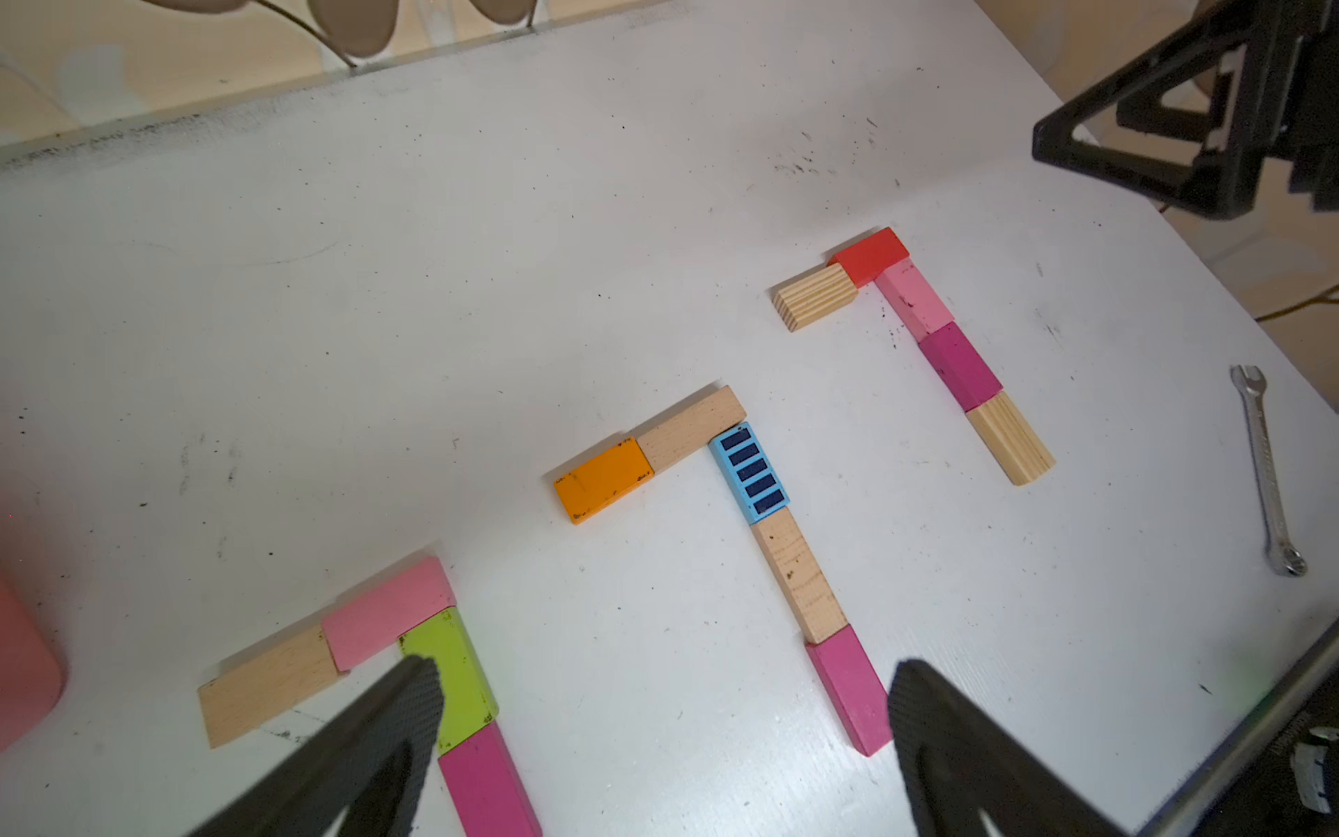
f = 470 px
What gripper opening do I need for the magenta block at x=858, y=695 (inches)? Number only.
=> 1.2
What gripper opening do I need for the long wood block at x=290, y=672 (inches)? Number only.
=> 1.2
camera to the magenta block at x=858, y=695 distance pls
Give it in inches. Number only.
=> 10.6
